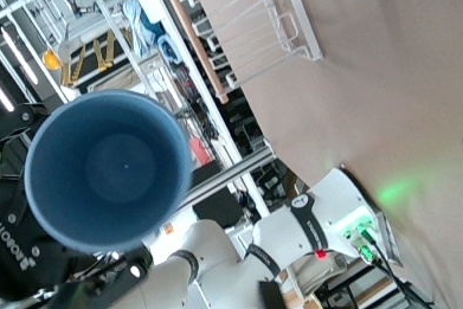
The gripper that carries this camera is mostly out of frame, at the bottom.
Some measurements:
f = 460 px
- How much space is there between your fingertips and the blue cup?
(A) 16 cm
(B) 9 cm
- (B)
